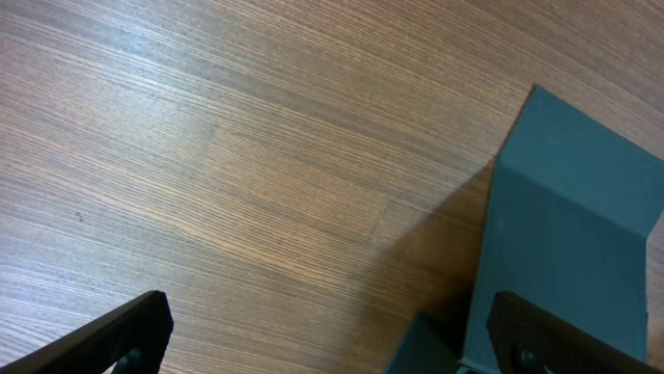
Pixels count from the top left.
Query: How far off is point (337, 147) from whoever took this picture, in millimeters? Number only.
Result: 295
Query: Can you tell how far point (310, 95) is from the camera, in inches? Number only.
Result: 11.2
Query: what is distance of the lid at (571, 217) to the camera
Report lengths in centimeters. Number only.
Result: 33.1
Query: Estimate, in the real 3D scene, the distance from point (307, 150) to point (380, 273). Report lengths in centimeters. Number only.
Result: 13.5
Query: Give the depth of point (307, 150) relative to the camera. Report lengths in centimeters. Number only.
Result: 29.2
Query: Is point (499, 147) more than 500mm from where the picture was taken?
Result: no
